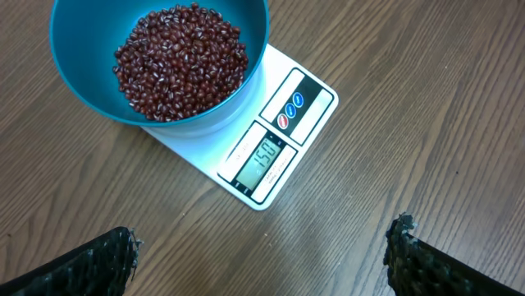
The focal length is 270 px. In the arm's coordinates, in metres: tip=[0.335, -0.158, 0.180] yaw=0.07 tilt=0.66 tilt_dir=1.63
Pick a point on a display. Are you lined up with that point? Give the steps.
Display: at (257, 164)
Where the gripper would land if it went straight down: (261, 217)
Gap right in the picture: about -0.003 m
Gap up in the picture: about 0.052 m
Picture right, in the arm's axes = (cos(yaw), sin(yaw)) = (cos(0.07), sin(0.07)) = (0.998, 0.070)
Picture up, in the arm's axes = (-sin(yaw), cos(yaw)) = (-0.070, 0.998)
Move = gap right * picture right + gap up * picture up = -0.003 * (0.998, 0.070) + 0.052 * (-0.070, 0.998) = (-0.007, 0.052) m
Goal = tip + move = (0.335, -0.158) + (-0.007, 0.052) = (0.328, -0.106) m
Length of the move = sqrt((-0.007)^2 + 0.052^2) = 0.052 m
Lined up (within 0.02 m)? 0.052 >= 0.02, so no
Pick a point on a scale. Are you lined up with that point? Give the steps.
Scale: at (247, 143)
Where the gripper would land if it went straight down: (261, 217)
Gap right in the picture: about -0.015 m
Gap up in the picture: about 0.073 m
Picture right, in the arm's axes = (cos(yaw), sin(yaw)) = (cos(0.07), sin(0.07)) = (0.998, 0.070)
Picture up, in the arm's axes = (-sin(yaw), cos(yaw)) = (-0.070, 0.998)
Move = gap right * picture right + gap up * picture up = -0.015 * (0.998, 0.070) + 0.073 * (-0.070, 0.998) = (-0.020, 0.072) m
Goal = tip + move = (0.335, -0.158) + (-0.020, 0.072) = (0.315, -0.086) m
Length of the move = sqrt((-0.020)^2 + 0.072^2) = 0.075 m
Lined up (within 0.02 m)? 0.075 >= 0.02, so no
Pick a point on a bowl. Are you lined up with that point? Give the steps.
Bowl: at (92, 25)
Where the gripper would land if it went straight down: (261, 217)
Gap right in the picture: about -0.150 m
Gap up in the picture: about 0.164 m
Picture right, in the arm's axes = (cos(yaw), sin(yaw)) = (cos(0.07), sin(0.07)) = (0.998, 0.070)
Picture up, in the arm's axes = (-sin(yaw), cos(yaw)) = (-0.070, 0.998)
Move = gap right * picture right + gap up * picture up = -0.150 * (0.998, 0.070) + 0.164 * (-0.070, 0.998) = (-0.161, 0.153) m
Goal = tip + move = (0.335, -0.158) + (-0.161, 0.153) = (0.174, -0.005) m
Length of the move = sqrt((-0.161)^2 + 0.153^2) = 0.222 m
Lined up (within 0.02 m)? 0.222 >= 0.02, so no
